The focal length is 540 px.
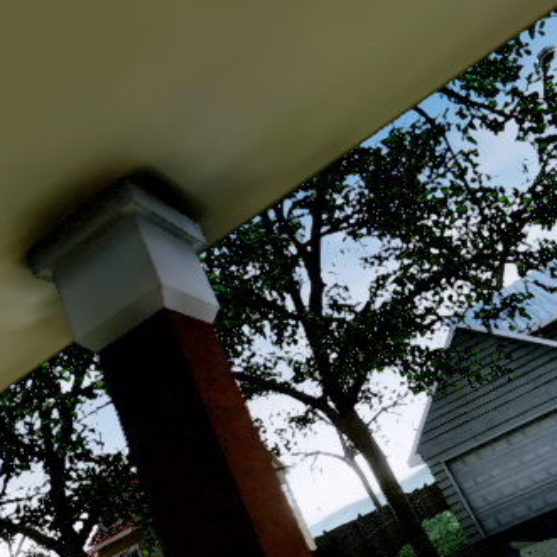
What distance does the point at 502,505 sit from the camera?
52.7 ft

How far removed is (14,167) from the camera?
68cm

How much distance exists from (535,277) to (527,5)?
101 ft

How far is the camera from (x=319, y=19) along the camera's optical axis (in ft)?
2.31

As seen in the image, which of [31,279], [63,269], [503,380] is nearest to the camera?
[63,269]

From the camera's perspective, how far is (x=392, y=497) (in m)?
14.6

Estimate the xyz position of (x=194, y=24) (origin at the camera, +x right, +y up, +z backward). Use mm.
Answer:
(-95, 283, -630)

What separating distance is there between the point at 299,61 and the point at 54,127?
327 mm

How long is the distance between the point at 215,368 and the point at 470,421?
17.9 meters

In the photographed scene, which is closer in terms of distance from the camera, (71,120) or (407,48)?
(71,120)

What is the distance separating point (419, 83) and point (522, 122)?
13685mm

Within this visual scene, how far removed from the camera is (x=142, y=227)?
0.78 meters

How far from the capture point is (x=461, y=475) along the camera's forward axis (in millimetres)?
16717

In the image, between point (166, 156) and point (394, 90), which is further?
point (394, 90)

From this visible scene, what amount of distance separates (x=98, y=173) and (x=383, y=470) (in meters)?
15.6

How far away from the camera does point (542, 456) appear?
16017mm

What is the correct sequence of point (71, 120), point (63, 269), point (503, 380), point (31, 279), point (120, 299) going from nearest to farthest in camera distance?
point (71, 120)
point (120, 299)
point (63, 269)
point (31, 279)
point (503, 380)

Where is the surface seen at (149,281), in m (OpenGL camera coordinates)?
(-0.18, -0.01, -0.73)

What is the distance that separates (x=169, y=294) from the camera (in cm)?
74

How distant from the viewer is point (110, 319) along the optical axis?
75 centimetres

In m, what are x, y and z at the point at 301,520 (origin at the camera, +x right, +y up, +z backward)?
(1.29, -14.17, -30.43)

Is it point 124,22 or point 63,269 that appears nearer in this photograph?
point 124,22

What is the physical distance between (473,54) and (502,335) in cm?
1753
